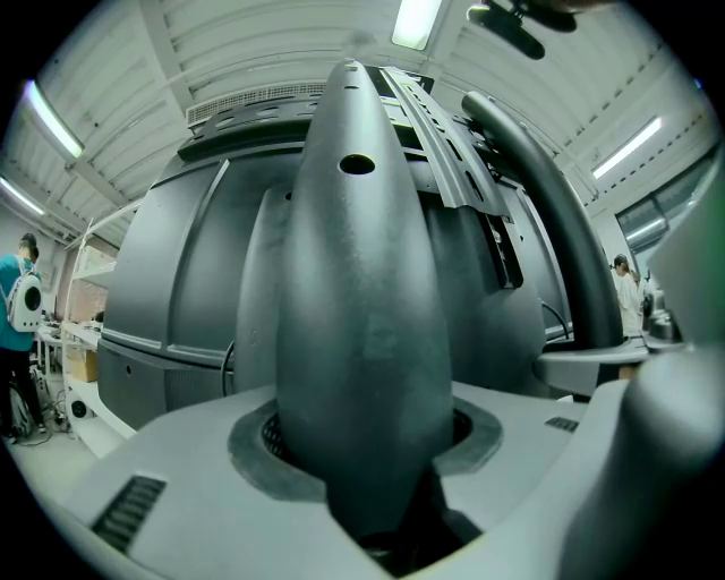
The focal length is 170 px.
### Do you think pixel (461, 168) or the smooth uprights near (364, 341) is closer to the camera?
That's the smooth uprights near (364, 341).

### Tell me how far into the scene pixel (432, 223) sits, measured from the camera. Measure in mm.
Approximately 170 mm.

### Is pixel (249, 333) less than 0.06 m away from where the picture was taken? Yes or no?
No

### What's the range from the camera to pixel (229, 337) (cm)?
Approximately 14.0 cm.

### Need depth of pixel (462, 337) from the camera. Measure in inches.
I'd say 5.6 in.

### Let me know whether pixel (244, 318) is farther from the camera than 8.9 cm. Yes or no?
Yes

